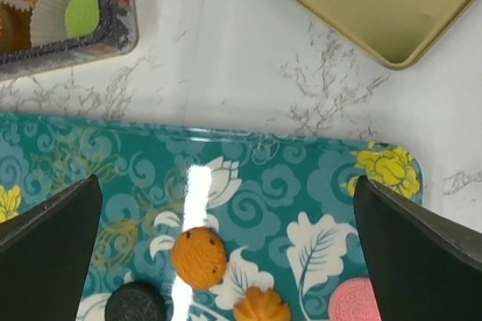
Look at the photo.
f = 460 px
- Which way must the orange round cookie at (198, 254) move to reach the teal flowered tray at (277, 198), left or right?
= right
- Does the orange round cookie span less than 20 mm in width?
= no
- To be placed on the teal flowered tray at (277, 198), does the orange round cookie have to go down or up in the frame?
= up
